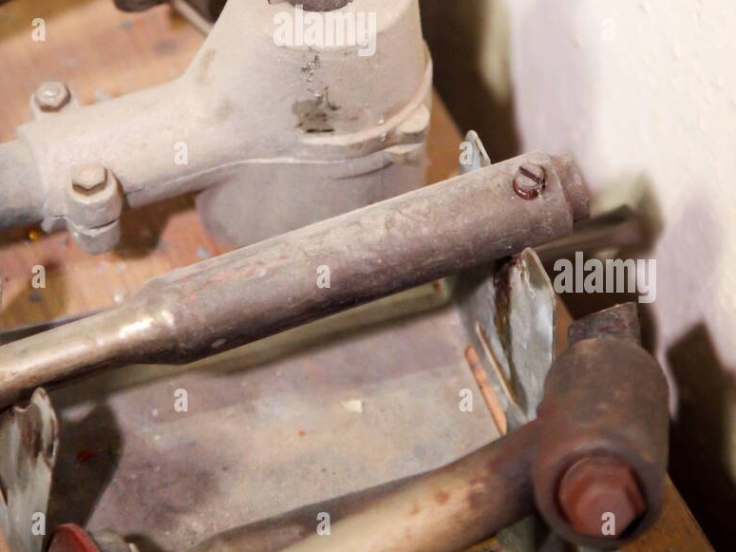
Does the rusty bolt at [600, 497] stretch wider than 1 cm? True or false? true
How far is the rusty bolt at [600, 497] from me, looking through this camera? 537 mm
